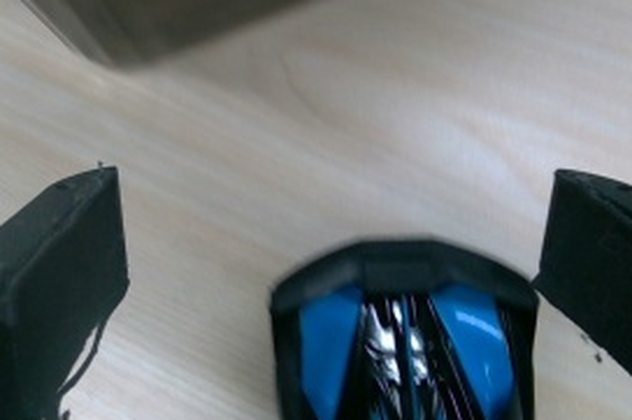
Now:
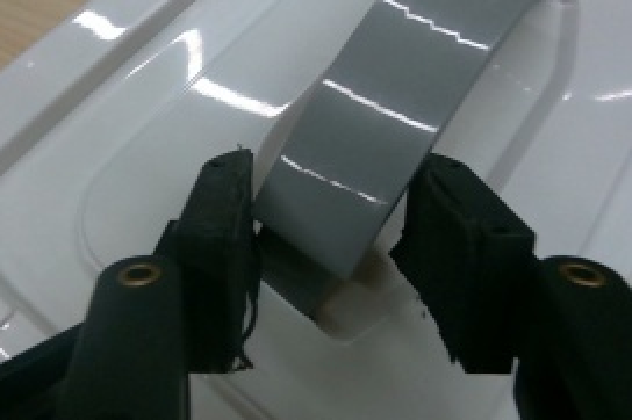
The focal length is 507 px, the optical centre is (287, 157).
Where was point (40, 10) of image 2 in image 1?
out of view
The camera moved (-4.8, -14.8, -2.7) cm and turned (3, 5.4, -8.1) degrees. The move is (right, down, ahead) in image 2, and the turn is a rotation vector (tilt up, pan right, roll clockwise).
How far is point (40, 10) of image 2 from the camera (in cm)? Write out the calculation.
Same point in image 1: out of view, so can't triangulate
Depth by eye ≈ 28.6 cm
